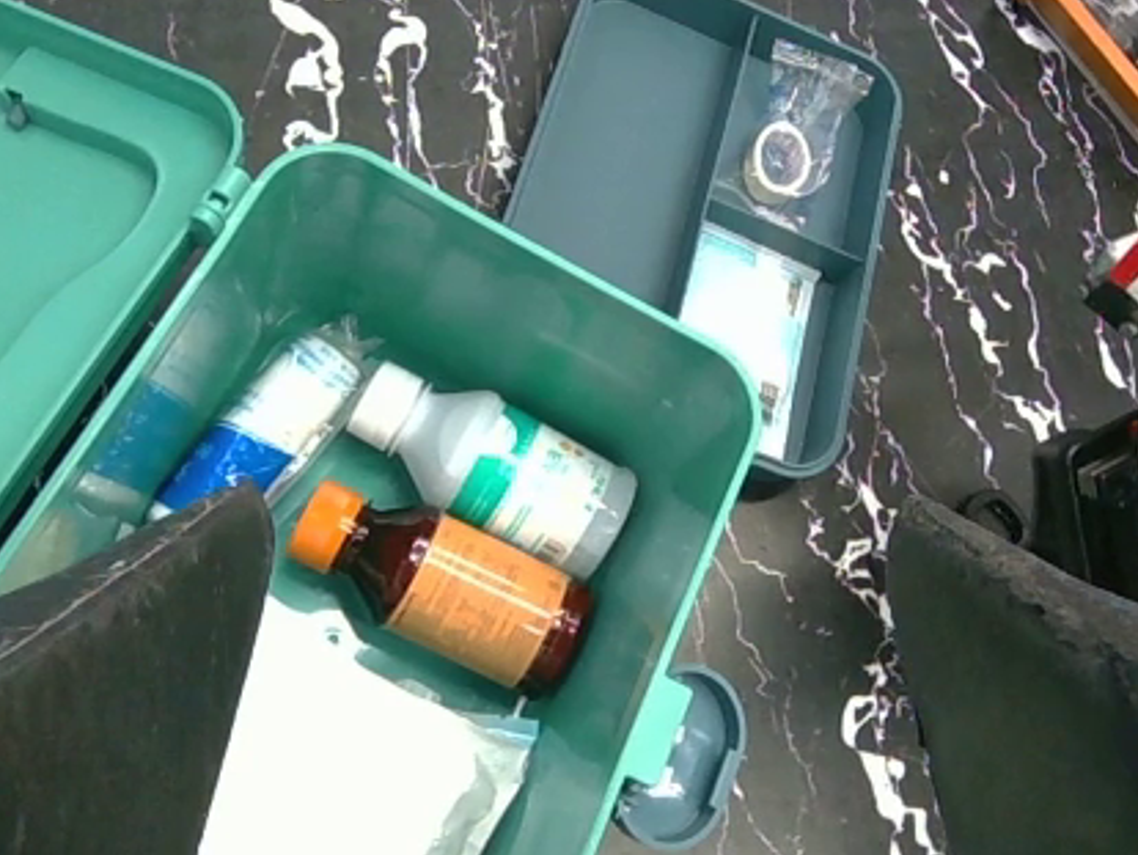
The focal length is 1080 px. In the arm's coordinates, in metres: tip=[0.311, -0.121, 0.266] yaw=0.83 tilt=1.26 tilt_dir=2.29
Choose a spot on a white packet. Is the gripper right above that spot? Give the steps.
White packet: pixel (344, 815)
Going straight down, the gripper lands at: (386, 669)
Offset right in the picture ≈ -0.009 m
Offset up in the picture ≈ -0.039 m
Picture right, in the arm's axes = (cos(yaw), sin(yaw)) = (cos(0.83), sin(0.83)) = (0.675, 0.738)
Picture up, in the arm's axes = (-sin(yaw), cos(yaw)) = (-0.738, 0.675)
Move = offset right · picture right + offset up · picture up = -0.009 · (0.675, 0.738) + (-0.039) · (-0.738, 0.675) = (0.023, -0.033) m
Target = tip + move = (0.311, -0.121) + (0.023, -0.033) = (0.334, -0.154) m
Distance to move = √(0.023² + (-0.033)²) = 0.040 m
Lined up (within 0.02 m)? 0.040 ≥ 0.02, so no
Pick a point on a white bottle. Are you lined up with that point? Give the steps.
White bottle: pixel (509, 474)
Going straight down, the gripper lands at: (386, 669)
Offset right in the picture ≈ 0.041 m
Offset up in the picture ≈ 0.068 m
Picture right, in the arm's axes = (cos(yaw), sin(yaw)) = (cos(0.83), sin(0.83)) = (0.675, 0.738)
Picture up, in the arm's axes = (-sin(yaw), cos(yaw)) = (-0.738, 0.675)
Move = offset right · picture right + offset up · picture up = 0.041 · (0.675, 0.738) + 0.068 · (-0.738, 0.675) = (-0.023, 0.076) m
Target = tip + move = (0.311, -0.121) + (-0.023, 0.076) = (0.288, -0.045) m
Distance to move = √((-0.023)² + 0.076²) = 0.079 m
Lined up (within 0.02 m)? 0.079 ≥ 0.02, so no
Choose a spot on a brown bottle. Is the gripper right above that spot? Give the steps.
Brown bottle: pixel (454, 584)
Going straight down, the gripper lands at: (386, 669)
Offset right in the picture ≈ 0.023 m
Offset up in the picture ≈ 0.030 m
Picture right, in the arm's axes = (cos(yaw), sin(yaw)) = (cos(0.83), sin(0.83)) = (0.675, 0.738)
Picture up, in the arm's axes = (-sin(yaw), cos(yaw)) = (-0.738, 0.675)
Move = offset right · picture right + offset up · picture up = 0.023 · (0.675, 0.738) + 0.030 · (-0.738, 0.675) = (-0.007, 0.037) m
Target = tip + move = (0.311, -0.121) + (-0.007, 0.037) = (0.304, -0.084) m
Distance to move = √((-0.007)² + 0.037²) = 0.038 m
Lined up (within 0.02 m)? 0.038 ≥ 0.02, so no
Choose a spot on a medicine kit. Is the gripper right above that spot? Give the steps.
Medicine kit: pixel (443, 268)
Going straight down, the gripper lands at: (386, 669)
Offset right in the picture ≈ 0.006 m
Offset up in the picture ≈ 0.118 m
Picture right, in the arm's axes = (cos(yaw), sin(yaw)) = (cos(0.83), sin(0.83)) = (0.675, 0.738)
Picture up, in the arm's axes = (-sin(yaw), cos(yaw)) = (-0.738, 0.675)
Move = offset right · picture right + offset up · picture up = 0.006 · (0.675, 0.738) + 0.118 · (-0.738, 0.675) = (-0.083, 0.084) m
Target = tip + move = (0.311, -0.121) + (-0.083, 0.084) = (0.228, -0.037) m
Distance to move = √((-0.083)² + 0.084²) = 0.118 m
Lined up (within 0.02 m)? 0.118 ≥ 0.02, so no
